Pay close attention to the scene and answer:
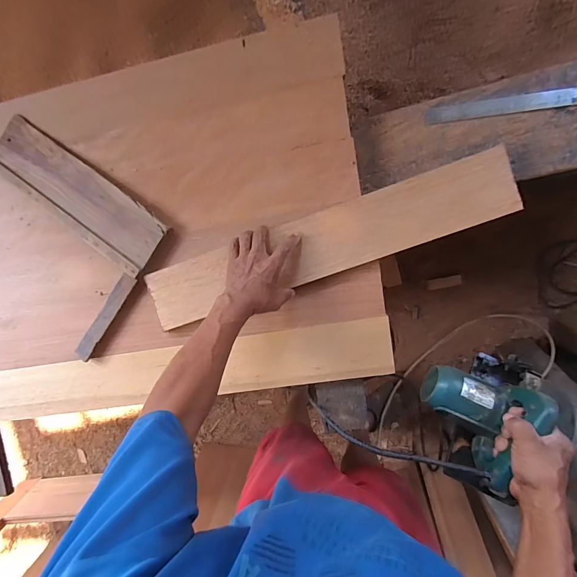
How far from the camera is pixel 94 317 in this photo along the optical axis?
2.213 ft

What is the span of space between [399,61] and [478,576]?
4.130 ft

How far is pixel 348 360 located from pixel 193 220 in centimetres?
38.0

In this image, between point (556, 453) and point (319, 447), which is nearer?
point (556, 453)

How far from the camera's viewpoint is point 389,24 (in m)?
0.93

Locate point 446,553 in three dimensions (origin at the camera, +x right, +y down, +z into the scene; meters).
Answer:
(0.413, 0.701, 0.923)

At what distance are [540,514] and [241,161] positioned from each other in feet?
2.22

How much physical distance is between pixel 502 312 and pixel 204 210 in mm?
1026

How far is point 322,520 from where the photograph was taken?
368mm

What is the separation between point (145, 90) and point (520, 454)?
0.84 meters

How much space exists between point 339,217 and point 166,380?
1.280 ft

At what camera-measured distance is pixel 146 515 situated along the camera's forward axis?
28.2 cm

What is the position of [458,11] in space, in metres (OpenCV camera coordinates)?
(0.394, -0.645, 0.952)

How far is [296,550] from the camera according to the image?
0.31 metres

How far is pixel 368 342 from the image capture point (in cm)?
64.8

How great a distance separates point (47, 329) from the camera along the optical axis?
69.7cm

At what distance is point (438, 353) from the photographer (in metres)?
1.25

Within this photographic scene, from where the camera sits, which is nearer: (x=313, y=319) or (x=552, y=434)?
(x=552, y=434)

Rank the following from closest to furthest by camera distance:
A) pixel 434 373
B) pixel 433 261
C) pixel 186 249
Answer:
pixel 434 373
pixel 186 249
pixel 433 261

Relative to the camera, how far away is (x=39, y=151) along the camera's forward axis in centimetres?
70.1

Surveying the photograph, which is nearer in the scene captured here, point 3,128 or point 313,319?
point 313,319

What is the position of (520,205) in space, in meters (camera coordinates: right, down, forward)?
(0.362, -0.127, 0.612)

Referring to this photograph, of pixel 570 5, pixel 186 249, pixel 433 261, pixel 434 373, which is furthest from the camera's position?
pixel 433 261
